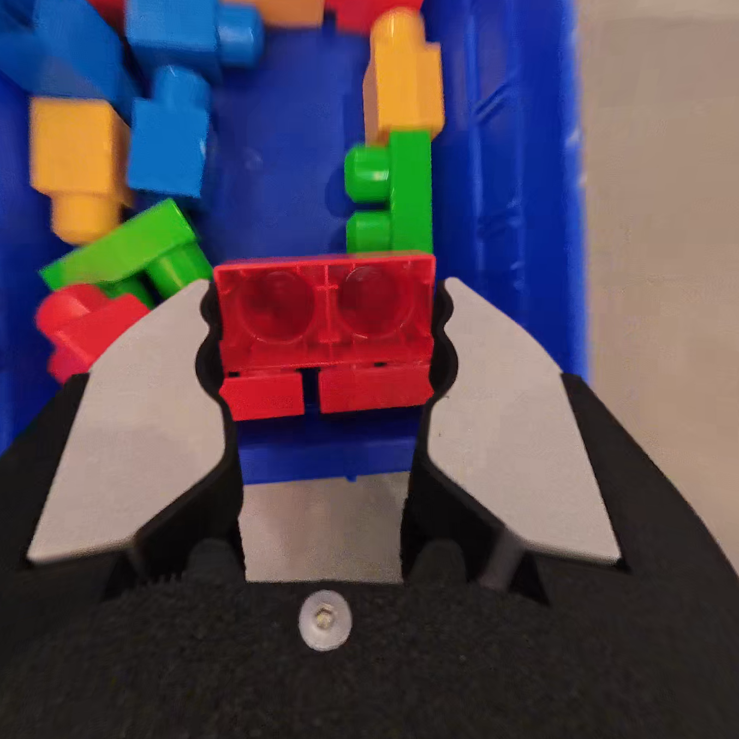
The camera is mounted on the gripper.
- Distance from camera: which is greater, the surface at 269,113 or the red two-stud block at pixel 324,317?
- I'd go with the surface at 269,113.
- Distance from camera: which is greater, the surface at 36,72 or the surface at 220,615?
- I'd go with the surface at 36,72.
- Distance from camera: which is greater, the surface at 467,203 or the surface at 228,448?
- I'd go with the surface at 467,203.
